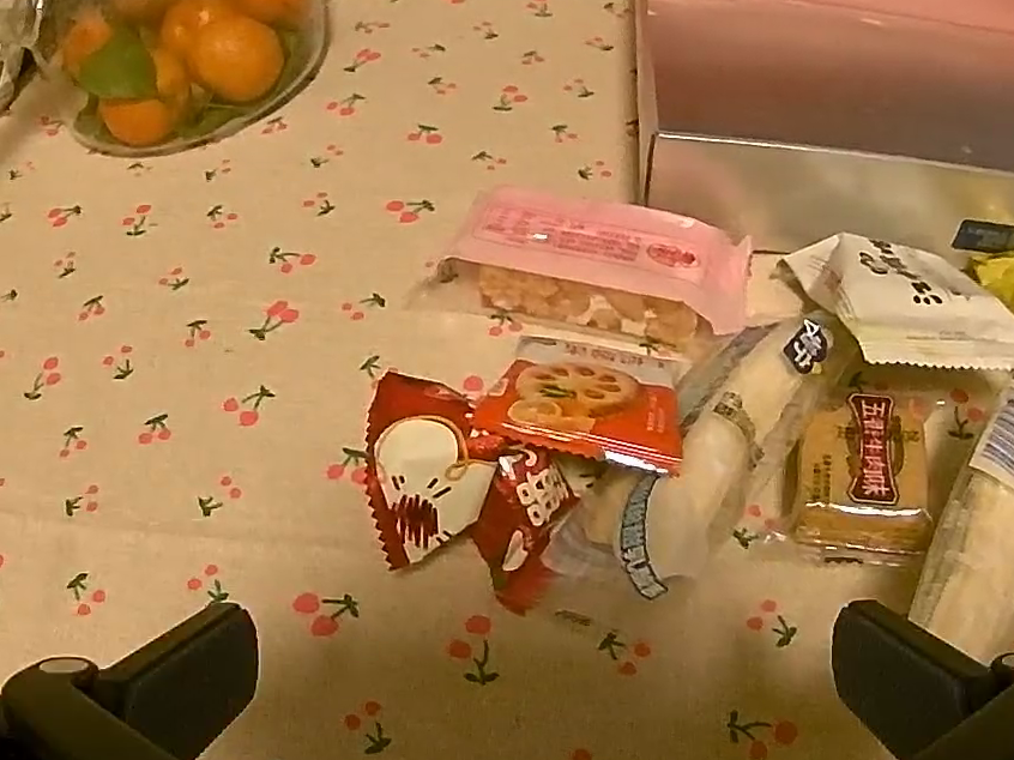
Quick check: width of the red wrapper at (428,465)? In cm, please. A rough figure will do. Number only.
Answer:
3
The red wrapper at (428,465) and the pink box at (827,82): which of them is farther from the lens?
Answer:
pink box
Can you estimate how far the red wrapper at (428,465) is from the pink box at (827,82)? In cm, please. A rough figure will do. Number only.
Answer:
27
